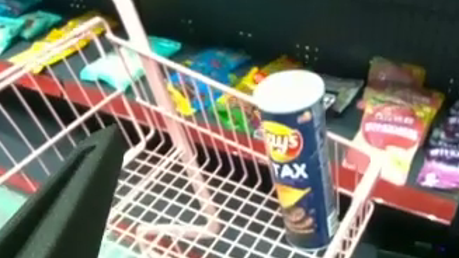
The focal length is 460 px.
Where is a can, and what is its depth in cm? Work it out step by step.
Pixel: (289, 91)
Opposite edges: (271, 163), (327, 157)
Apparent size = √((327 − 271)² + (163 − 157)²) = 56 px
Real size ≈ 5.7 cm
Depth = focal length × real size / apparent size = 460 × 5.7 / 56 = 46.8 cm
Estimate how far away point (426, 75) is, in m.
0.928
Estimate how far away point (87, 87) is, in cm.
101.1
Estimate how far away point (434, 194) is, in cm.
73.1
